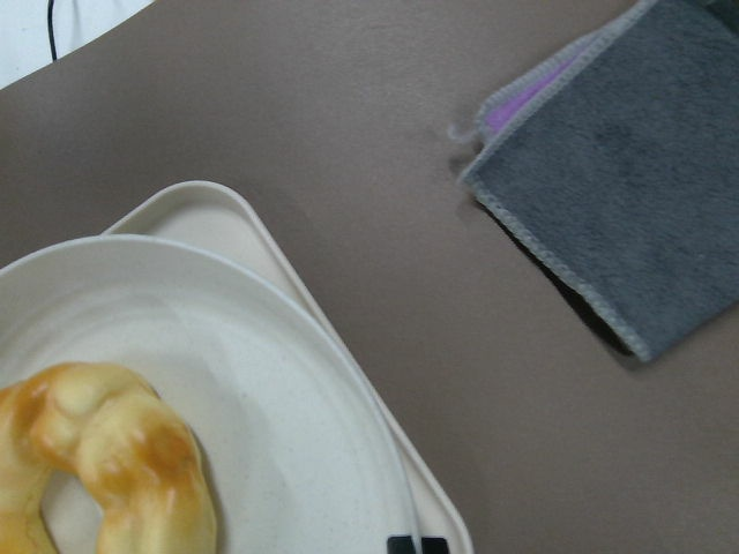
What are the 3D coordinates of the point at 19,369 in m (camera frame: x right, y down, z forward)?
(-0.146, 0.039, 0.220)

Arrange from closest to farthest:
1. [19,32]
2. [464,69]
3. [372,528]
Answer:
[372,528] → [464,69] → [19,32]

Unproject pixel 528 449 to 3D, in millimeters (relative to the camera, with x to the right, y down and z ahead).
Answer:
(66, 74, 226)

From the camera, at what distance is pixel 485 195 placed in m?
0.240

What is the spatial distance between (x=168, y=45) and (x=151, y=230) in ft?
0.321

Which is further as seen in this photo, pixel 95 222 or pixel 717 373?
pixel 95 222

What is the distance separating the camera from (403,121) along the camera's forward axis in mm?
252

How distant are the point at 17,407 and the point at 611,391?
0.229 meters

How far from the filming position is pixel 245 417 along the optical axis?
0.693ft

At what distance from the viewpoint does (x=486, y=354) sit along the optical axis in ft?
0.763

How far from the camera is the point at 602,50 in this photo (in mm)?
237

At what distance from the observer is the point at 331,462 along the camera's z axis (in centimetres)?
19.7

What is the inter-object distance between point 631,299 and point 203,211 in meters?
0.198

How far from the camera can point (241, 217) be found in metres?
0.257

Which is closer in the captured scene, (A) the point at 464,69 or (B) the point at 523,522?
(B) the point at 523,522

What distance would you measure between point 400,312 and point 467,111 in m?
0.099

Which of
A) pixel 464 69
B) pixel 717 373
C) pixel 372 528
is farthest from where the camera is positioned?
pixel 464 69

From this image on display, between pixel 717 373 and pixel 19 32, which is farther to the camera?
pixel 19 32

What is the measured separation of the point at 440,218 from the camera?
244 millimetres

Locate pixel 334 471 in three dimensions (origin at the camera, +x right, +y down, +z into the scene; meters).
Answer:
(-0.014, 0.072, 0.197)

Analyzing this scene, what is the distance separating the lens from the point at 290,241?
0.252m

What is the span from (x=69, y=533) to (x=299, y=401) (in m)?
0.108

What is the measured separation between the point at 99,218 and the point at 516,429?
0.223m
